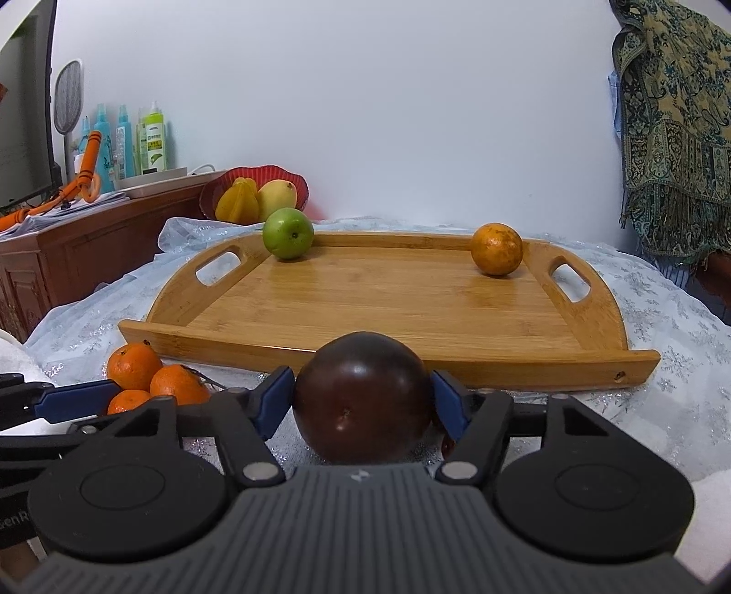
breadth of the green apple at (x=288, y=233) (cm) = 5.9
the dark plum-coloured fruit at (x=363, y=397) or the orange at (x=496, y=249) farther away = orange
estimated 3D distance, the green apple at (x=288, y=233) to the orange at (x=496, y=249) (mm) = 213
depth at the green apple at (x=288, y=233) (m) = 0.356
